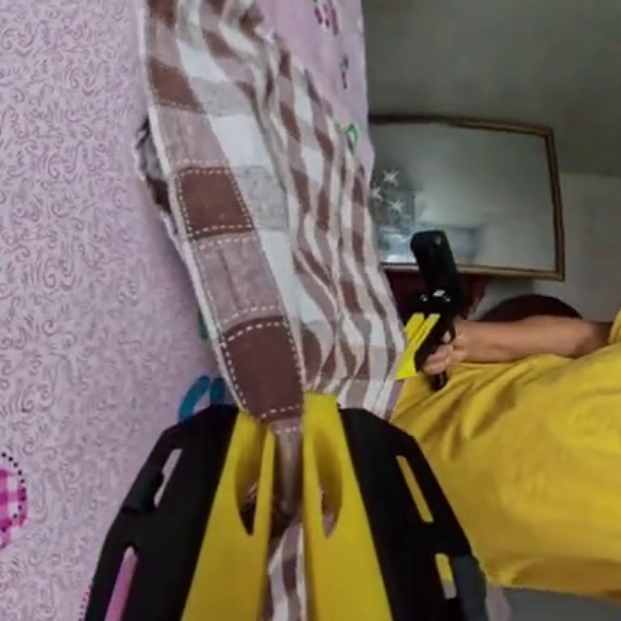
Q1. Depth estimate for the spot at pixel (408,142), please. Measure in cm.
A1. approx. 317.1 centimeters

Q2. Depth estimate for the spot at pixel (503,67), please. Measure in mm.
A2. approx. 2346 millimeters

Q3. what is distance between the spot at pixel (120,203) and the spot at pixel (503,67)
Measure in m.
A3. approx. 2.991 meters

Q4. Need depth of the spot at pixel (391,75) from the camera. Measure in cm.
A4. approx. 268.7 centimeters

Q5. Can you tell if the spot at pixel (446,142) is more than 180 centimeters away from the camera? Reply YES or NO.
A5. YES

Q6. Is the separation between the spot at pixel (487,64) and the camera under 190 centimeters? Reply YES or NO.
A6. NO

